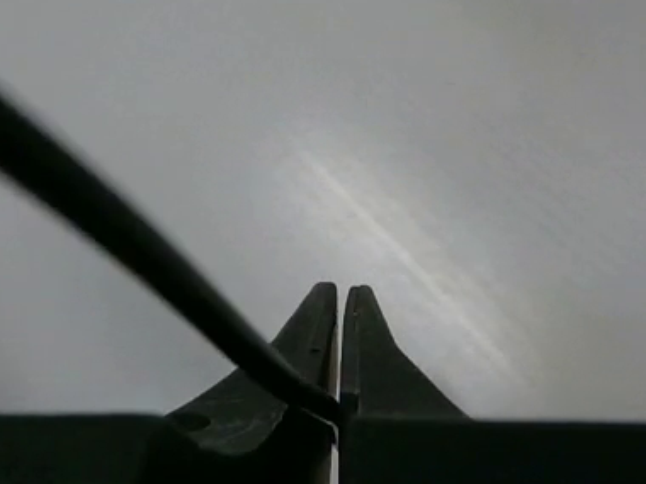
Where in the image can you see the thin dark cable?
(31, 162)

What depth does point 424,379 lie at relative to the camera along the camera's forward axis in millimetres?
91

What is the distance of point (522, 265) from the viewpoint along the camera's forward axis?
8.64 inches

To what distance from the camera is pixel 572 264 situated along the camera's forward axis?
215 mm

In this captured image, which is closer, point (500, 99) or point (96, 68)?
point (500, 99)

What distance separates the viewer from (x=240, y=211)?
0.841 feet

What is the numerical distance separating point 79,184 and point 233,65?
23.6cm

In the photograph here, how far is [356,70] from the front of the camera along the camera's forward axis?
259 millimetres

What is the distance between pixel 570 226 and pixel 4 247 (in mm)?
224

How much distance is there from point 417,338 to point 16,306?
16.2 cm

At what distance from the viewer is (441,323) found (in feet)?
0.730

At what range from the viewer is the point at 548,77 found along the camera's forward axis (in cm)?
23.5

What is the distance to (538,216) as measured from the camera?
0.222 meters

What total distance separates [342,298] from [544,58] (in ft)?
0.375

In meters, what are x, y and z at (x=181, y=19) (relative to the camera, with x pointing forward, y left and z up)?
(0.291, 0.062, 0.097)

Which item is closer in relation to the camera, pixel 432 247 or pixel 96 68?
pixel 432 247

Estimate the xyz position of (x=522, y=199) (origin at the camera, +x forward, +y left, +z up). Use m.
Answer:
(0.225, -0.069, 0.015)

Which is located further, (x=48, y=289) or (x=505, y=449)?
(x=48, y=289)
